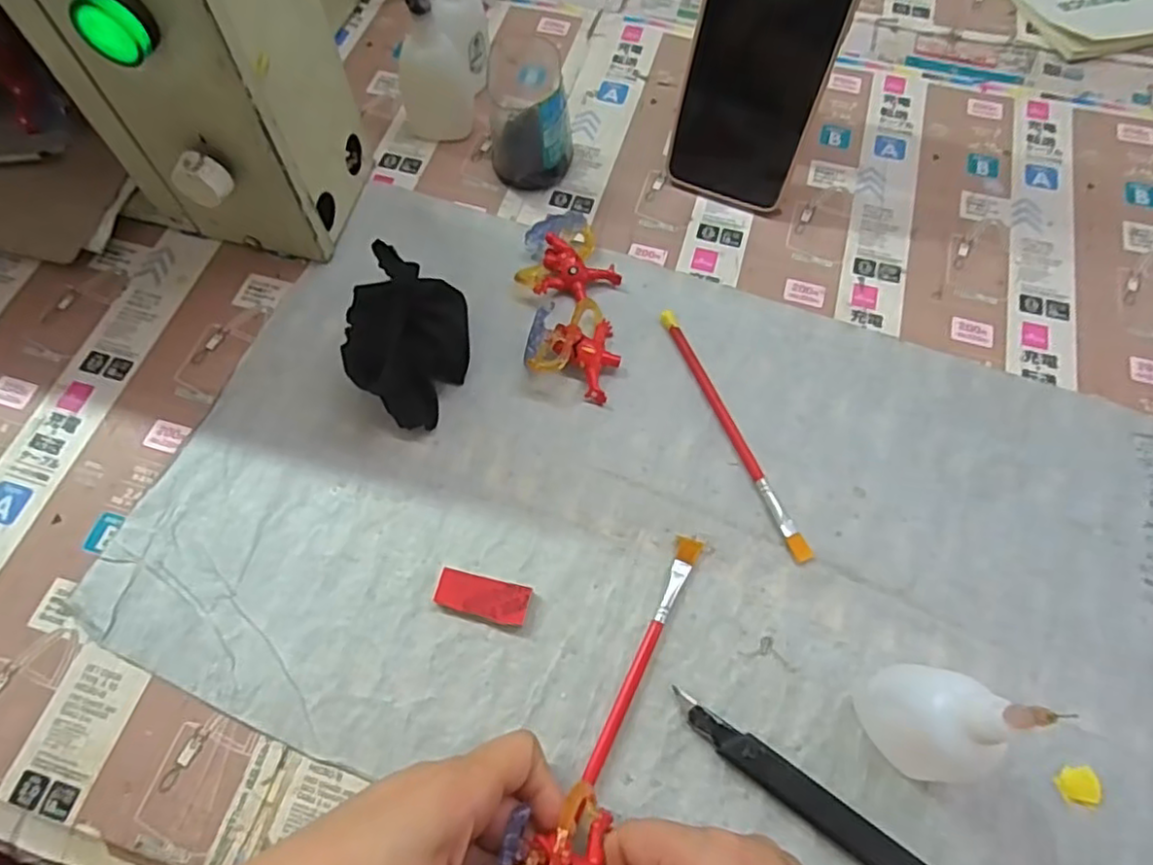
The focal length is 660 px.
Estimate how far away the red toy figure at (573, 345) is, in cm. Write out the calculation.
Edge pixels: (587, 297), (587, 401)
True size parallel to the image plane ≈ 5.7 cm
Apparent size = 401 - 297 = 104 px
Depth = focal length × true size / apparent size = 660 × 5.7 / 104 = 36.2 cm
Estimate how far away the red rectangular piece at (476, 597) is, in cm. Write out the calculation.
Edge pixels: (436, 586), (528, 610)
True size parallel to the image plane ≈ 4.4 cm
Apparent size = √((528 - 436)² + (610 - 586)²) = 95 px
Depth = focal length × true size / apparent size = 660 × 4.4 / 95 = 30.6 cm
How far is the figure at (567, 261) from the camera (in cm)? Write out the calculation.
Edge pixels: (515, 276), (621, 276)
True size parallel to the image plane ≈ 6.2 cm
Apparent size = 621 - 515 = 106 px
Depth = focal length × true size / apparent size = 660 × 6.2 / 106 = 38.6 cm
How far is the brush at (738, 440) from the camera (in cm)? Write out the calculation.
Edge pixels: (660, 314), (808, 563)
True size parallel to the image plane ≈ 15.3 cm
Apparent size = √((808 - 660)² + (563 - 314)²) = 290 px
Depth = focal length × true size / apparent size = 660 × 15.3 / 290 = 34.8 cm
